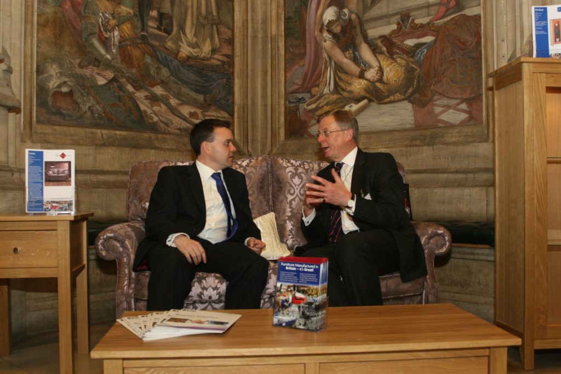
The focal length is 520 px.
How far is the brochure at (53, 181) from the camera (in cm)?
308.6
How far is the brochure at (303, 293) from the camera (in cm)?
193.8
